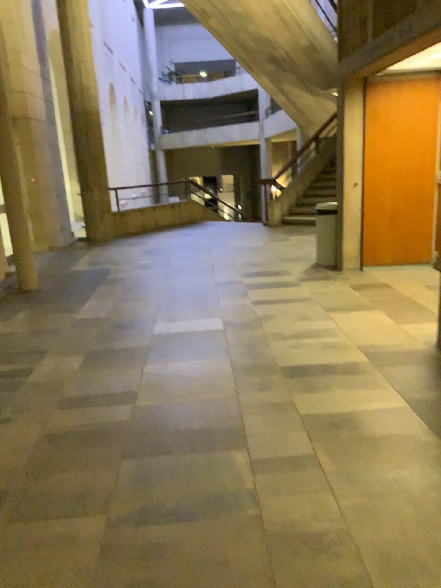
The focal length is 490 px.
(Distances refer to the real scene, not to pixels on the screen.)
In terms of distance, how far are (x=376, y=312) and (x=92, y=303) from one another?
2.77 m

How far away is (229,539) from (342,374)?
1.53m

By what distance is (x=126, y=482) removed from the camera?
212 cm

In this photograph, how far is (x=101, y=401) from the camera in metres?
2.87

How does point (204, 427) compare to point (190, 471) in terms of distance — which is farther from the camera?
point (204, 427)

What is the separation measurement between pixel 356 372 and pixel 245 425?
3.05ft

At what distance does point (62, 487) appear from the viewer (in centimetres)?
212

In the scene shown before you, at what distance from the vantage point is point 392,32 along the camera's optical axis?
3.79 meters

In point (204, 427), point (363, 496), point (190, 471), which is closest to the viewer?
point (363, 496)

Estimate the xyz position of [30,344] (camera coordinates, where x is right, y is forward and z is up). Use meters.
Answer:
(-1.51, 3.89, -0.45)

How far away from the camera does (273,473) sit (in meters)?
2.13

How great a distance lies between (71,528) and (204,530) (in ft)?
1.68

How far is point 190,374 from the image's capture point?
3.18 metres

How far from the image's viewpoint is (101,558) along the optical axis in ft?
5.62

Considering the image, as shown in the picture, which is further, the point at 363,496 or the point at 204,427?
the point at 204,427

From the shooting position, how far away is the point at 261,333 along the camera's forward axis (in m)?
3.85

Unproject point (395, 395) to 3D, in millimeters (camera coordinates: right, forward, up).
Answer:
(990, 2754, -606)

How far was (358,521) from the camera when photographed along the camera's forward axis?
1.82 meters

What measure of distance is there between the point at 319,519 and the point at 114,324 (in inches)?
112

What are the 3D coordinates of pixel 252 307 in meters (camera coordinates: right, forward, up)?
(0.30, 4.49, -0.19)

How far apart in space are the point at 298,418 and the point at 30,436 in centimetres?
141

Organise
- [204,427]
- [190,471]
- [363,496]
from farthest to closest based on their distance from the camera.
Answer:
[204,427] → [190,471] → [363,496]
